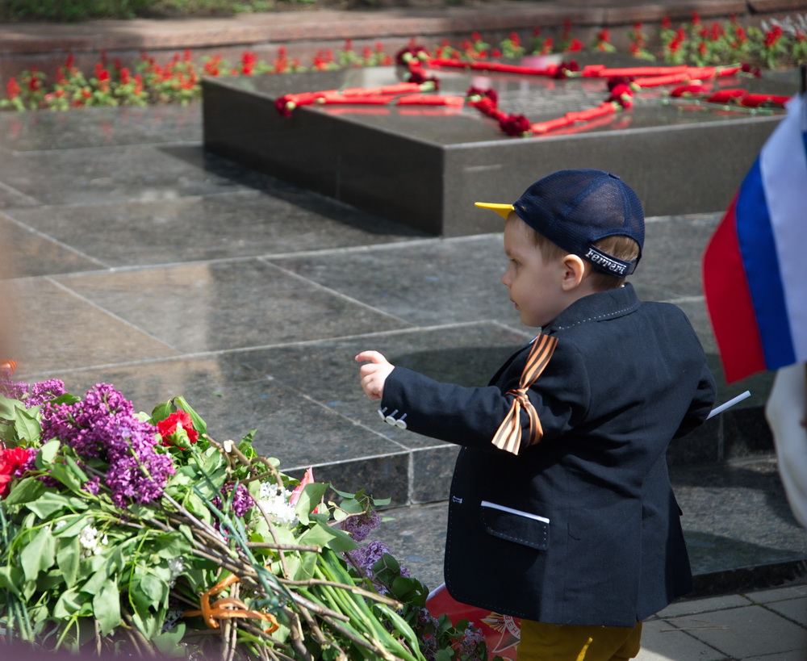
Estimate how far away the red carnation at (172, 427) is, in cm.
433.6
